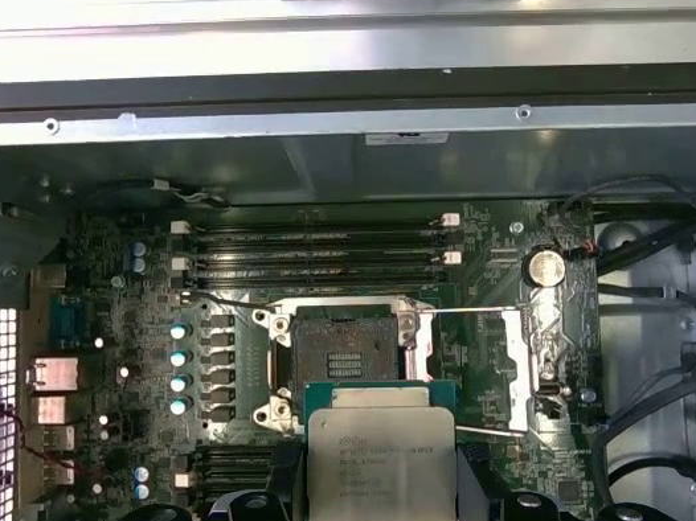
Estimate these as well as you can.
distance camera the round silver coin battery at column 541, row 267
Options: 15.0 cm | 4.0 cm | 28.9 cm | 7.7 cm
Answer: 28.9 cm
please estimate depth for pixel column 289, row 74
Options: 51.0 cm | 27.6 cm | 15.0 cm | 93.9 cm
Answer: 15.0 cm
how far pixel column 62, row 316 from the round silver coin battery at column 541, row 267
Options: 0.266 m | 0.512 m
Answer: 0.266 m
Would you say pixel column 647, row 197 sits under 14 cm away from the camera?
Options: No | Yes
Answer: No
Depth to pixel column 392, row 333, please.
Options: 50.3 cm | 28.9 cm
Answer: 28.9 cm
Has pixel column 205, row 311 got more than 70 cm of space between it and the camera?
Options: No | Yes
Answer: No
